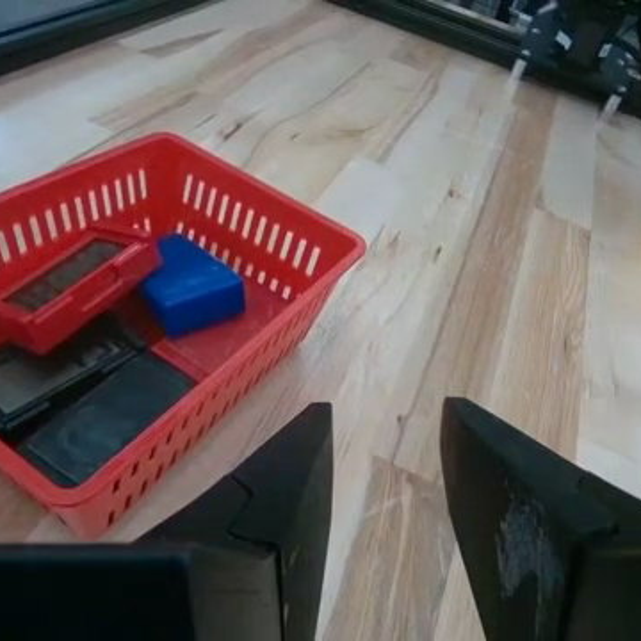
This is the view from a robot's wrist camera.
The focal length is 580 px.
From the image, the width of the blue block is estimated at 4cm.
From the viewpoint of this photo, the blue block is 23cm away.
